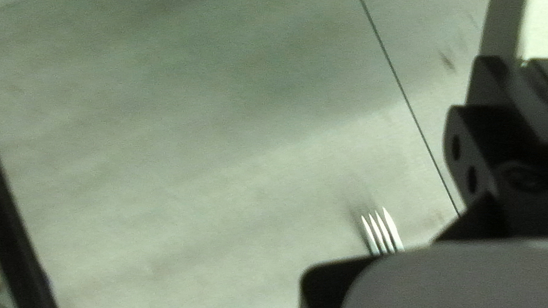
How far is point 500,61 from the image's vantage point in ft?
0.478

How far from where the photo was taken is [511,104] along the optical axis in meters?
0.132

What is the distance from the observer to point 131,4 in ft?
1.507

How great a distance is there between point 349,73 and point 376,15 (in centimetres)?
4.8

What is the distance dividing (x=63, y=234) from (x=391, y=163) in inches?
9.69

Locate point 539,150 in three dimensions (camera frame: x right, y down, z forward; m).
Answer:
(0.050, -0.001, 0.120)

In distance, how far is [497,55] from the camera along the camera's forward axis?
0.156m

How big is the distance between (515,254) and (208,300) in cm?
40.3

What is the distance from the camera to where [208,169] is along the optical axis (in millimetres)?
463

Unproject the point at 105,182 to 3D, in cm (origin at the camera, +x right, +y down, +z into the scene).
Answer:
(-12.4, 2.0, 46.2)

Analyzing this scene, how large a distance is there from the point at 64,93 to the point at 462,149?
378 millimetres

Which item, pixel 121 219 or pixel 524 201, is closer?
pixel 524 201

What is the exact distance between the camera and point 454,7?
18.29 inches

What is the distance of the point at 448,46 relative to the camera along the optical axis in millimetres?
465

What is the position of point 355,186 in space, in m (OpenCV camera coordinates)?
(0.060, 0.024, 0.466)

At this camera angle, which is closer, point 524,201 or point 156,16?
point 524,201

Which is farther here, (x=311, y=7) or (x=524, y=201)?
(x=311, y=7)

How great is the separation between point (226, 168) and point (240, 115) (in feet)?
0.134

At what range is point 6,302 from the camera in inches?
17.77

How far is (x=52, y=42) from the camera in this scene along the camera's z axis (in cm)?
45.9

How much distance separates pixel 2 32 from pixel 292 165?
237 mm
